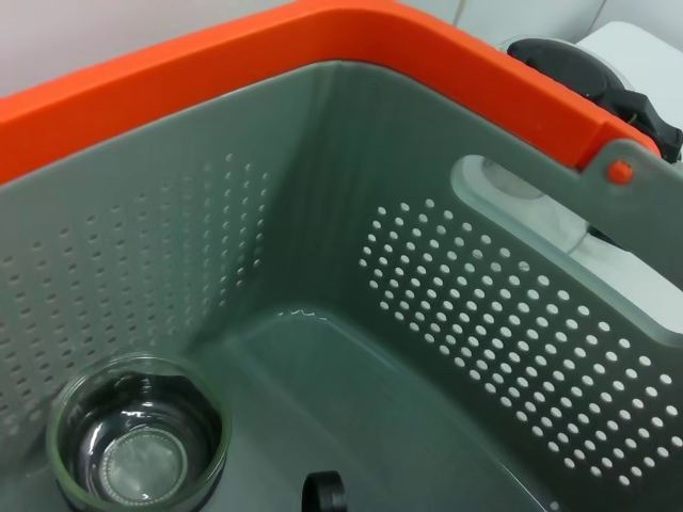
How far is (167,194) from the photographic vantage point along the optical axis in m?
0.252

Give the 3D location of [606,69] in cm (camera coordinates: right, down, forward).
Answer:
(16.8, -11.8, 40.6)

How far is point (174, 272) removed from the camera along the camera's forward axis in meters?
0.291

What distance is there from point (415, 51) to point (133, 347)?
0.609 ft

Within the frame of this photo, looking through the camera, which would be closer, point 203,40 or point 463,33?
point 203,40

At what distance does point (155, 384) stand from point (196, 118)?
13.9 cm

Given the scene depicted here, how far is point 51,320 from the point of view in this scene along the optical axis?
252 mm

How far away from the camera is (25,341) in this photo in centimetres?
24.9

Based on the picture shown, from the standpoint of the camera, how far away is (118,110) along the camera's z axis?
0.210 m

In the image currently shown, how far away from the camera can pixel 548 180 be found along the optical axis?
10.10 inches

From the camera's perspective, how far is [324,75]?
10.50 inches

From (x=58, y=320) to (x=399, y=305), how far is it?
17.1 centimetres

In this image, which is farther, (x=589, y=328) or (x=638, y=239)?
(x=589, y=328)

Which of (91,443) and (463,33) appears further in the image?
(91,443)

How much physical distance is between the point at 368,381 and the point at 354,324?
0.035 metres

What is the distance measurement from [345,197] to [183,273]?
0.281ft

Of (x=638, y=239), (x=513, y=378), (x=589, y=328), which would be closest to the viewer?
(x=638, y=239)

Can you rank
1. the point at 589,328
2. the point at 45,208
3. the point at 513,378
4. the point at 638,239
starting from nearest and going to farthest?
the point at 45,208 → the point at 638,239 → the point at 589,328 → the point at 513,378

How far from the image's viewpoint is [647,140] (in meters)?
0.235

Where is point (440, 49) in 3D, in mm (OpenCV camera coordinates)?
(41, -82, 254)

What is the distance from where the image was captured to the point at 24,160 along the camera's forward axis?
19.6cm

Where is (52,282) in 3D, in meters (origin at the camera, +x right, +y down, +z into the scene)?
(-0.103, 0.008, 0.239)

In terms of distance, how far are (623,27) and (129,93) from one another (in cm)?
63.7
